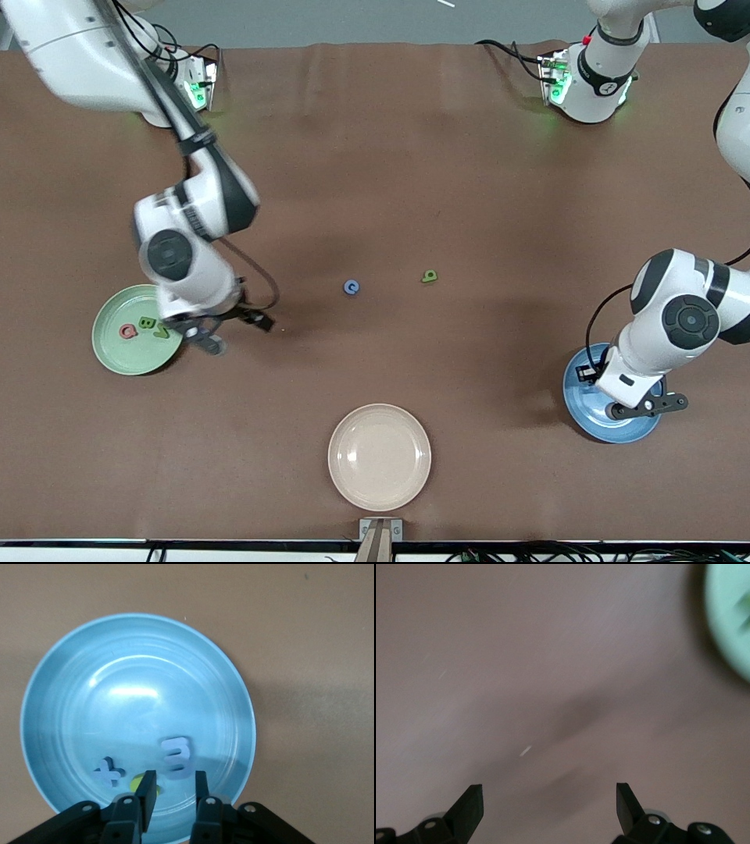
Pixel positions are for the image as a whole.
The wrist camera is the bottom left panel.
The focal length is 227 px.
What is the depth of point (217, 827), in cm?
9.0
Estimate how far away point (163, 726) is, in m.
0.208
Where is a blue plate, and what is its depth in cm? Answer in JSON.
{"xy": [134, 680], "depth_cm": 20.6}
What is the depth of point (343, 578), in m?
0.192
